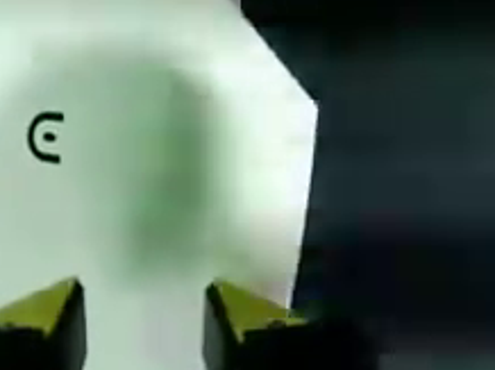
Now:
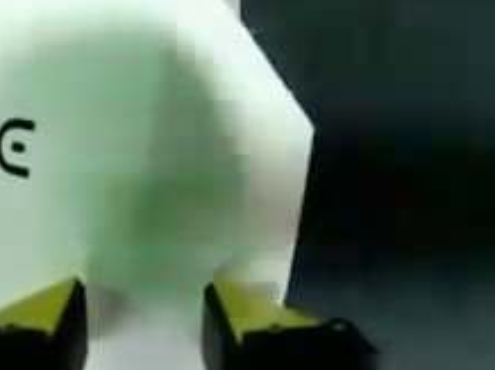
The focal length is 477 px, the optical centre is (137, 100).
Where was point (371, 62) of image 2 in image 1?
[365, 63]
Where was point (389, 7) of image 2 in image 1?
[381, 11]
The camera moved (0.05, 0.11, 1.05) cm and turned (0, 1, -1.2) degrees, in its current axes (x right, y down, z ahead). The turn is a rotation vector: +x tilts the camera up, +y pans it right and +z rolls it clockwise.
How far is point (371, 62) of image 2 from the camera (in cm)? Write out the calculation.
Match in image 1: (365, 63)
Lens distortion: too large to triangulate
Depth ~ 13.6 cm
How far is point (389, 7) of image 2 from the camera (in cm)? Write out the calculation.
Match in image 1: (381, 11)
Lens distortion: too large to triangulate
Depth ~ 12.7 cm
